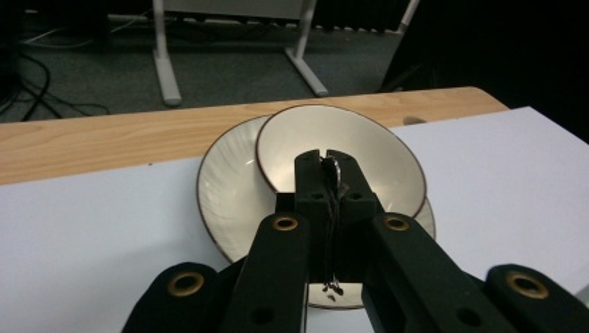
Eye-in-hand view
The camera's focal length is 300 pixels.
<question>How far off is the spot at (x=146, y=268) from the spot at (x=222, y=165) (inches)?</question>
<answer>About 3.4 inches apart.</answer>
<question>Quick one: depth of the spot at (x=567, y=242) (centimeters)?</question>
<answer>29.8 centimeters, roughly.</answer>
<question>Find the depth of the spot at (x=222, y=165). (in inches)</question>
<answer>Estimated at 9.2 inches.</answer>
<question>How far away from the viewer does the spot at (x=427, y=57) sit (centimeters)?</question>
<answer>The depth is 131.9 centimeters.</answer>
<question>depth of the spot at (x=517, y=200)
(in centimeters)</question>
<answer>It's 32.6 centimeters away.</answer>
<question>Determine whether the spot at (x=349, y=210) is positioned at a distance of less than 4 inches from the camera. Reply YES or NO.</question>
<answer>YES</answer>
